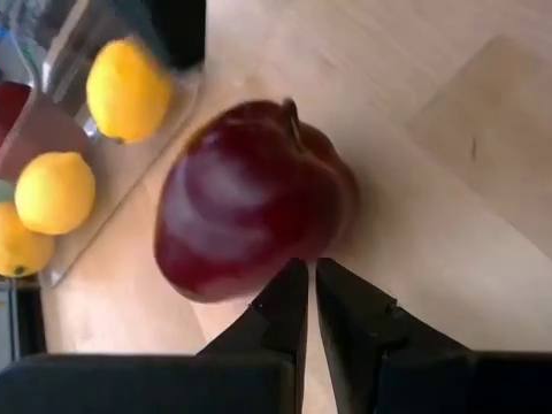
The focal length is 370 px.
Operator: How far is the fingertip position from the dark red apple located at (x=261, y=194)? Round it. Use a full sentence.
Robot: Right now, the dark red apple located at (x=261, y=194) is 3 centimetres from the gripper tips.
